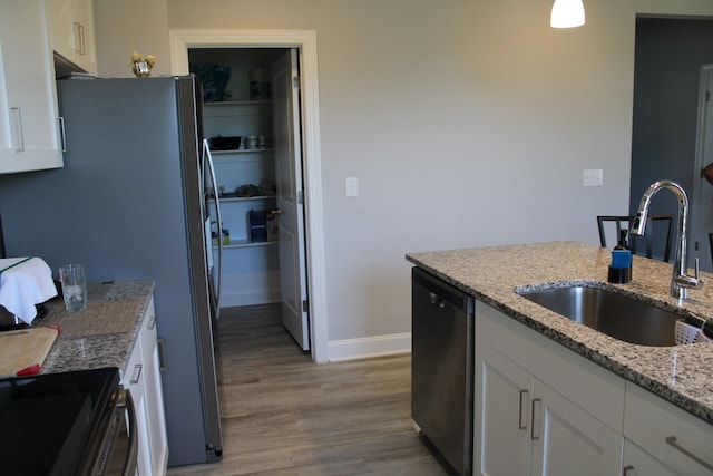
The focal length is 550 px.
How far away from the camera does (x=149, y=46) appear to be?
2.85 meters

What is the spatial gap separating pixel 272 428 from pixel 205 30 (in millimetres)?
2287

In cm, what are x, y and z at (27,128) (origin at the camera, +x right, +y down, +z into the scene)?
(-107, -36, 179)

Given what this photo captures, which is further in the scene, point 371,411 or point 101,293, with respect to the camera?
point 371,411

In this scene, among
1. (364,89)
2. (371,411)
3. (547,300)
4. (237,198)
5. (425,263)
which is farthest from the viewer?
(237,198)

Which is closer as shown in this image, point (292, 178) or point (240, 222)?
point (292, 178)

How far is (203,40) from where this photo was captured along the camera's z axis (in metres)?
3.24

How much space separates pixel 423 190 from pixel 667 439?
268 cm

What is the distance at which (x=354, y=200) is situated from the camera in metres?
3.60

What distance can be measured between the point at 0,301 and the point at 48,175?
704 millimetres

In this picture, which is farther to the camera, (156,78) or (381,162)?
(381,162)

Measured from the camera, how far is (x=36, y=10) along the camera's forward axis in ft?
6.11

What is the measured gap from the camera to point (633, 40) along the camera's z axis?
12.7 ft

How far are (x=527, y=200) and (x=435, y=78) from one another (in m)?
1.08

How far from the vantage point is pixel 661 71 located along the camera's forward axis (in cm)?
570

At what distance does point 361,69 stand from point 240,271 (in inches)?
95.7

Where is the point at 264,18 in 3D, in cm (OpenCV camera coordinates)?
(-55, -132, 331)

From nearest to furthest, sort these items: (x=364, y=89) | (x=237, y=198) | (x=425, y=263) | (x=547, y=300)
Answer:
(x=547, y=300) → (x=425, y=263) → (x=364, y=89) → (x=237, y=198)

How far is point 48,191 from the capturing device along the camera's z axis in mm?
2229

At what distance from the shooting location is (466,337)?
2.07 meters

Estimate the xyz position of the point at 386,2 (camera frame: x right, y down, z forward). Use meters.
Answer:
(0.19, -1.48, 3.46)

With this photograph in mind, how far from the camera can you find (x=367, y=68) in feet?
11.5

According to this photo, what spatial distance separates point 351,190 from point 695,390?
265cm
